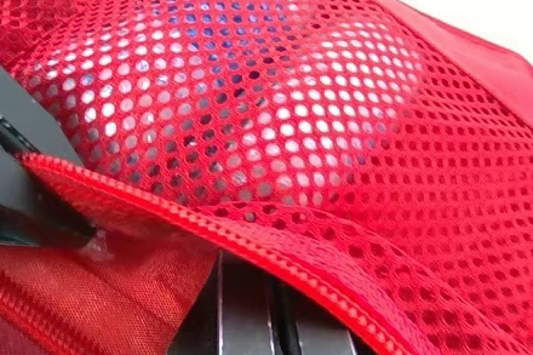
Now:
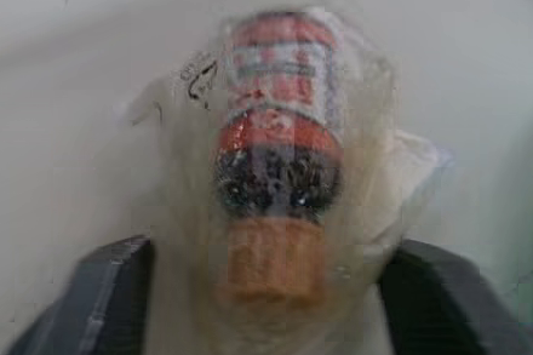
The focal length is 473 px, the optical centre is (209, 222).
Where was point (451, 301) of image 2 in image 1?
on the gripper
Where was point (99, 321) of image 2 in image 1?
on the gripper
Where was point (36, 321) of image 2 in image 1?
on the gripper
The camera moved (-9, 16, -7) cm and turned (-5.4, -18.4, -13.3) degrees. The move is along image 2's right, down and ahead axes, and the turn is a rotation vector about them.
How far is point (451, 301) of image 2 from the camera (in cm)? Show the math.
In image 1: it moves with the camera, so can't triangulate
Estimated depth ≈ 6.9 cm
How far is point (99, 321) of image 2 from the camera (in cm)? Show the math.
In image 1: it moves with the camera, so can't triangulate
Estimated depth ≈ 6.7 cm
